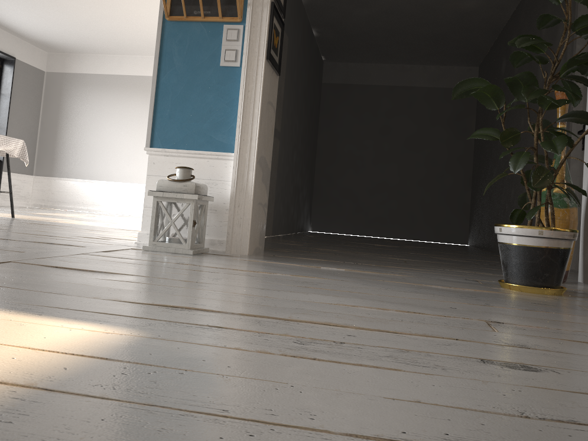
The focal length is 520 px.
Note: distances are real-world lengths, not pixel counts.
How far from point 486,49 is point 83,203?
750cm

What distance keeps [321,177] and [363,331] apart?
791 centimetres

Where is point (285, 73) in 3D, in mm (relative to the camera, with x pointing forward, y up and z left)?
(5881, 1679, 95)

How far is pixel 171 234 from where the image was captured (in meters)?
2.87

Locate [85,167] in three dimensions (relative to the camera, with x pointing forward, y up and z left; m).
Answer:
(9.80, 1.01, 3.91)

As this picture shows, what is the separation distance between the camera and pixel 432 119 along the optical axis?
8772 millimetres

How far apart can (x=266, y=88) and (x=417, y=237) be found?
6178mm

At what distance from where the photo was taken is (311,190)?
8.80 meters

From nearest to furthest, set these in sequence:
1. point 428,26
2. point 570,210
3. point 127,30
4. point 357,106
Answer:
point 570,210
point 428,26
point 127,30
point 357,106

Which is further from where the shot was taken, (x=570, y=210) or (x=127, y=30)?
(x=127, y=30)

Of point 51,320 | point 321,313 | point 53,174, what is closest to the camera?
point 51,320

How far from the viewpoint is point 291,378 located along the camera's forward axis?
845 mm

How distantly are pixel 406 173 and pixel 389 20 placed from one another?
9.06 feet

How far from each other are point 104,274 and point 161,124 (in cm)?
157

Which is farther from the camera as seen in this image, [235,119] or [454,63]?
[454,63]

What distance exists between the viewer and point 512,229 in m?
2.36

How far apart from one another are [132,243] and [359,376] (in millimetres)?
2543

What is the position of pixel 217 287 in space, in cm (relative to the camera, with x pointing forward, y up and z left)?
(175, -22, 25)

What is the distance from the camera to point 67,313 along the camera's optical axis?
1179mm

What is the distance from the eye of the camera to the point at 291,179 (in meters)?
6.85

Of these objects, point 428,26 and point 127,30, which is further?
point 127,30

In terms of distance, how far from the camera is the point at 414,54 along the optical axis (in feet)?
27.1

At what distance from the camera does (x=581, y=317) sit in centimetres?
175
